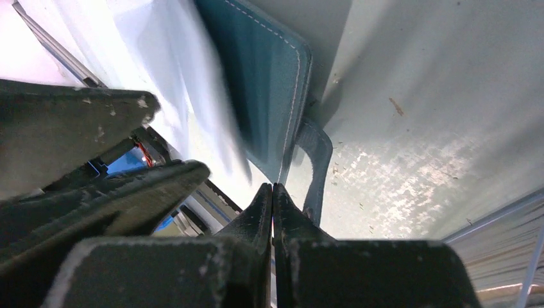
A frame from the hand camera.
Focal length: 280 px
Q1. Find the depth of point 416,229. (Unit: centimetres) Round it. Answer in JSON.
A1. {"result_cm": 13}

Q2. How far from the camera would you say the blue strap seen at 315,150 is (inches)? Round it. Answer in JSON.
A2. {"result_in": 5}

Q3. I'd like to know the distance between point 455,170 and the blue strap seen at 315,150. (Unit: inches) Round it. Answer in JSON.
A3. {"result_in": 2}

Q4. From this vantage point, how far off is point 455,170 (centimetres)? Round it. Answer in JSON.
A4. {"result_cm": 9}

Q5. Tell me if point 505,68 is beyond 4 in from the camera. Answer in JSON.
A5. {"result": false}

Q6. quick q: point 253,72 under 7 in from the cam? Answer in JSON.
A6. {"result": true}

